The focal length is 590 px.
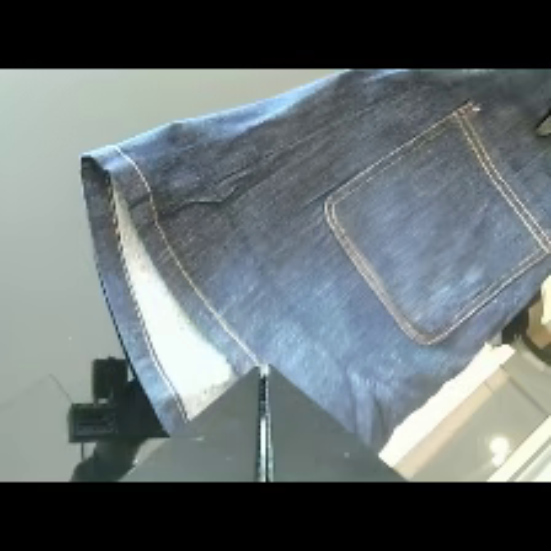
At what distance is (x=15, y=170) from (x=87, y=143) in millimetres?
50

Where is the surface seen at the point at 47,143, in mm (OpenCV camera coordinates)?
(-141, -96, 400)

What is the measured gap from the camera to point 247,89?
17.17 inches

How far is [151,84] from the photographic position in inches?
16.58

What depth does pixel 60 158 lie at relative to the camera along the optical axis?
1.313ft

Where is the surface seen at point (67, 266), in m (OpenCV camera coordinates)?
(-0.126, -0.012, 0.393)

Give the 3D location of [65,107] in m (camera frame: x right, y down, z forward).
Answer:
(-0.131, -0.123, 0.406)

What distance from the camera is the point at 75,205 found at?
0.400 metres

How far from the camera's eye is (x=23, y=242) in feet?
1.276

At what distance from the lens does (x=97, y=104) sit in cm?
41.1

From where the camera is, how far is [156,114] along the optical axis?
1.374 feet

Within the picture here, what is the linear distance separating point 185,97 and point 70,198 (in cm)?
11.0

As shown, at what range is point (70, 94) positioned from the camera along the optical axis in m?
0.408

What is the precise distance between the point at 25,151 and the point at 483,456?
0.398 m

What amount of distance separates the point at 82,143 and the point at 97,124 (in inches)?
0.69

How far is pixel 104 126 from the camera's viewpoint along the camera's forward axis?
0.409 meters

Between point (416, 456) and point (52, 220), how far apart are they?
1.018 ft
